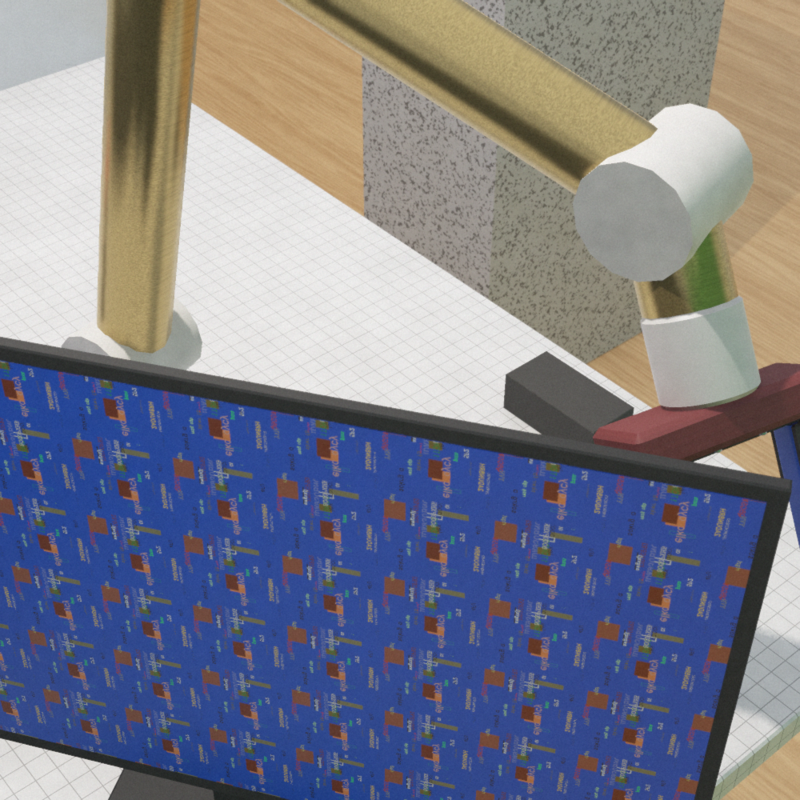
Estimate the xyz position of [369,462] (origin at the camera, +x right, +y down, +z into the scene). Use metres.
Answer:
(-0.014, 0.029, 0.645)

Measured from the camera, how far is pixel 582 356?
102.80 inches

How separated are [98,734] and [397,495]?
317mm

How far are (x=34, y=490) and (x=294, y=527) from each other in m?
0.144

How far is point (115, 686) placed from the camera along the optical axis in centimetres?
81.7

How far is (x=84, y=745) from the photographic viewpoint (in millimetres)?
866

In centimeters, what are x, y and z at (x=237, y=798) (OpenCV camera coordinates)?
(-10.3, 25.2, 87.6)

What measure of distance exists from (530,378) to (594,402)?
6.1 centimetres

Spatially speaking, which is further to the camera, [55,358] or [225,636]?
[225,636]

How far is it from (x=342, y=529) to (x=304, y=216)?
34.19 inches

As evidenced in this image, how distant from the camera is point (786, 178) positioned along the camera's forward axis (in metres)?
3.163

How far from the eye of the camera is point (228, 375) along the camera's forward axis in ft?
4.241

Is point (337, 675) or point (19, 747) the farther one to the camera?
point (19, 747)

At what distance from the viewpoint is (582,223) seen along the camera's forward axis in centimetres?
82.1

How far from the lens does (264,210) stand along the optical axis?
1512 mm

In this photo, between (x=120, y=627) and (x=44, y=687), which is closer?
(x=120, y=627)

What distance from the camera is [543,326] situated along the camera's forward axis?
2.473 metres
